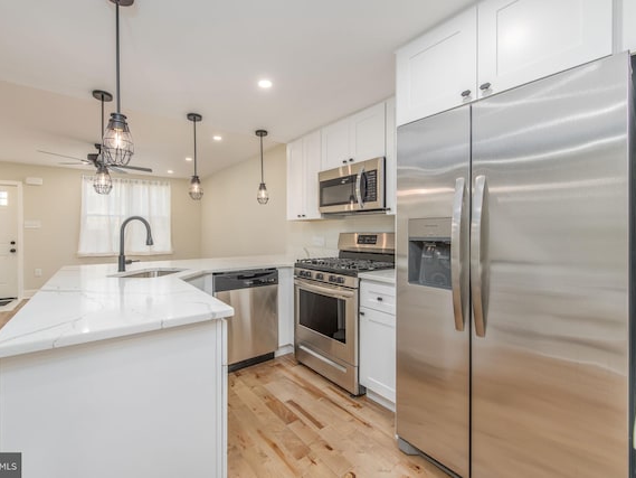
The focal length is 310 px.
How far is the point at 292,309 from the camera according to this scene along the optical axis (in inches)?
119

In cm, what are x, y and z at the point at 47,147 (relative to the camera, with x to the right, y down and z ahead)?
(-378, -128, 409)

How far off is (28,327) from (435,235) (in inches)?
65.7

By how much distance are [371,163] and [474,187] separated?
4.00 ft

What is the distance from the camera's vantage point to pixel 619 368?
1.08m

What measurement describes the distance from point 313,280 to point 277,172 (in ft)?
7.10

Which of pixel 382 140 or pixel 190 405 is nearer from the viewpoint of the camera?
pixel 190 405

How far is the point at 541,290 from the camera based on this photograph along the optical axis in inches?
48.6

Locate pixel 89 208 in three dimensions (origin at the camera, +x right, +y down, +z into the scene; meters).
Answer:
(-4.28, -0.56, 5.53)

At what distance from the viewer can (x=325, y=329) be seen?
2554 mm

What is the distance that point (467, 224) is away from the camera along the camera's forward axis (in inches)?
55.7

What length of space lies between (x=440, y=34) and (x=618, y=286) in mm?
1381

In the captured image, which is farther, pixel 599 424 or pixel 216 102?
pixel 216 102

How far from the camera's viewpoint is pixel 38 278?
5204 millimetres

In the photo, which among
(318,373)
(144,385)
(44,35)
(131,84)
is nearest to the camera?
(144,385)

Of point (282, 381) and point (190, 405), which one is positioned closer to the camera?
point (190, 405)

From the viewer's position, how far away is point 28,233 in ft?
16.8

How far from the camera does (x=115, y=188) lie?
573cm

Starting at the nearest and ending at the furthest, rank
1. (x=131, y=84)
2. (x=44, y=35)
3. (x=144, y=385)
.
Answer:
(x=144, y=385), (x=44, y=35), (x=131, y=84)

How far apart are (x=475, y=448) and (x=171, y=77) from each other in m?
2.81

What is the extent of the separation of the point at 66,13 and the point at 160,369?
5.91ft

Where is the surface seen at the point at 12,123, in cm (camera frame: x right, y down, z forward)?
(-338, -127, 321)

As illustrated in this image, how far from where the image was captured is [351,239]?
3105mm
